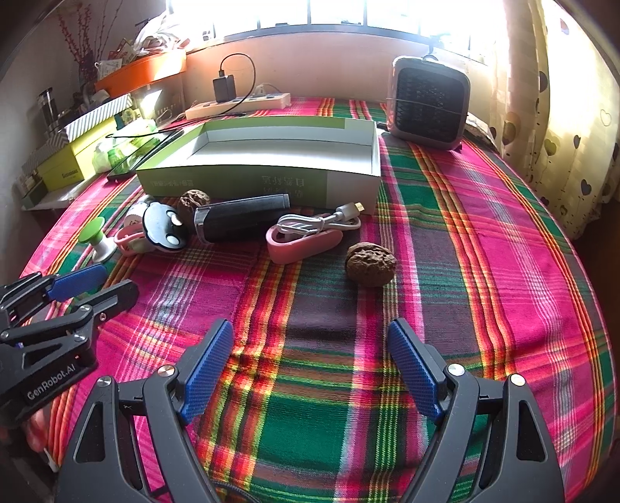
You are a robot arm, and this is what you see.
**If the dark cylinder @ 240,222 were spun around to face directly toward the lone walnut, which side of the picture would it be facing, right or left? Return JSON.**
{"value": "right"}

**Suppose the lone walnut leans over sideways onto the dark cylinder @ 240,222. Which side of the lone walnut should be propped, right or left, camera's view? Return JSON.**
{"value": "left"}

